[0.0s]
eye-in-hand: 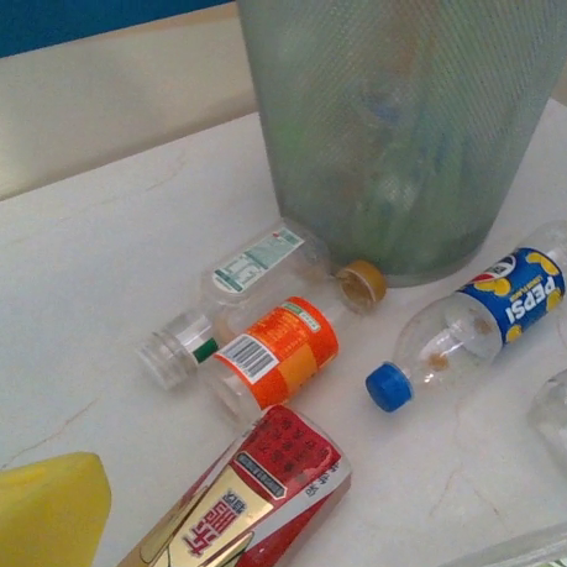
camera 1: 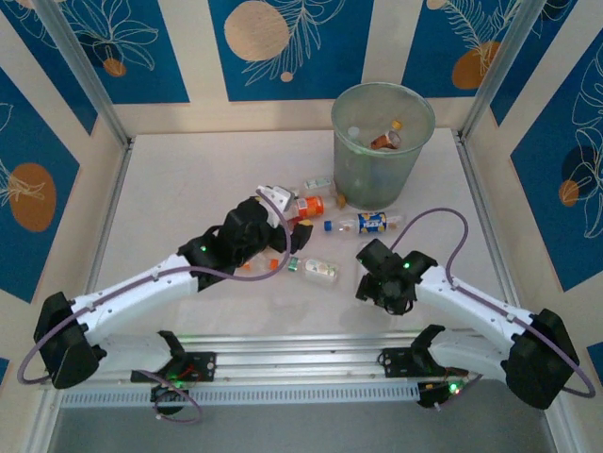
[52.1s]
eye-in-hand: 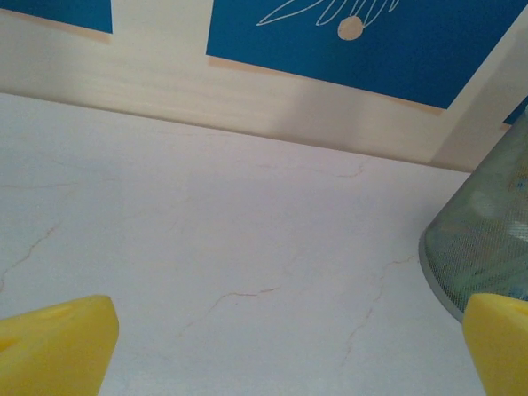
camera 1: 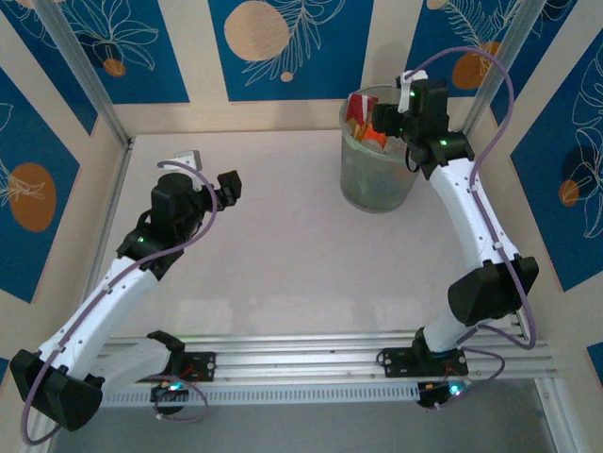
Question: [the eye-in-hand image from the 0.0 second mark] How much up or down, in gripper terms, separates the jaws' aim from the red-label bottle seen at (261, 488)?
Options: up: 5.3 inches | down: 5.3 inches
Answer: down: 5.3 inches

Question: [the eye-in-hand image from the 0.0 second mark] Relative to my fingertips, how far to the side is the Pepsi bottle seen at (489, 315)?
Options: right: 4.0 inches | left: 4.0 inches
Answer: right: 4.0 inches

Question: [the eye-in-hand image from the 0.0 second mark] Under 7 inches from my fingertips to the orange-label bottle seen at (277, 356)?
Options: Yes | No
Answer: No

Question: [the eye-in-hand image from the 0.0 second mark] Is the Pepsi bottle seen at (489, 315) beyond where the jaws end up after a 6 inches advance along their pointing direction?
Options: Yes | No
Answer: Yes

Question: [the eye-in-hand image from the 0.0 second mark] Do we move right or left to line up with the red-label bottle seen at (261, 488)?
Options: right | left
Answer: left

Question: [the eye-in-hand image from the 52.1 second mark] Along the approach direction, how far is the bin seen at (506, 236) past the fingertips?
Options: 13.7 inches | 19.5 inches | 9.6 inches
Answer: 9.6 inches

